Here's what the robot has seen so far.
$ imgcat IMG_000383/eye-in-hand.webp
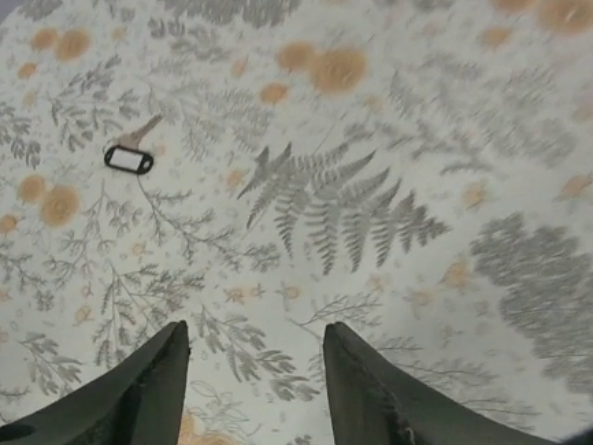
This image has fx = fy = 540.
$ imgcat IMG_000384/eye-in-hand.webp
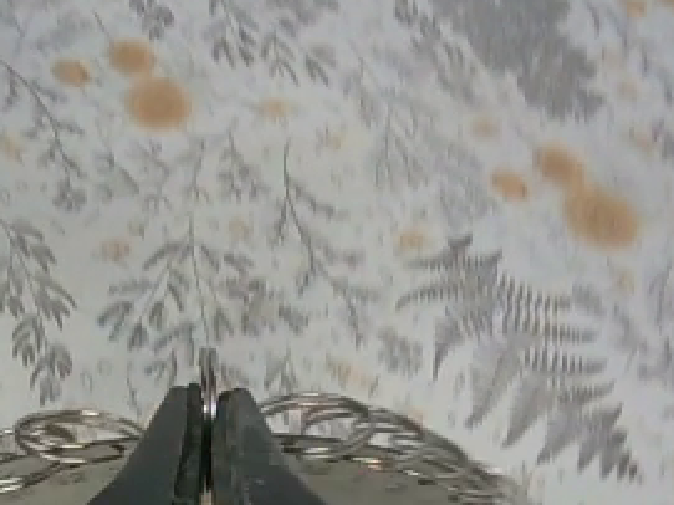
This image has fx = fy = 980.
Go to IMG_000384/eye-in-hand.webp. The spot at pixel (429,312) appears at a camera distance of 517 millimeters.
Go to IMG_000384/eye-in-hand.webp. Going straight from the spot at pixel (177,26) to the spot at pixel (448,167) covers 187 millimeters.
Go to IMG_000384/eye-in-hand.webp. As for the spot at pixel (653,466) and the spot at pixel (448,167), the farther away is the spot at pixel (448,167).
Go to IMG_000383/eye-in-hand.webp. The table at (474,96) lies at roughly 408 millimeters from the camera.
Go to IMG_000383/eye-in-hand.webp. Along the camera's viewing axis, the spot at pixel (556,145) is 379 millimeters out.
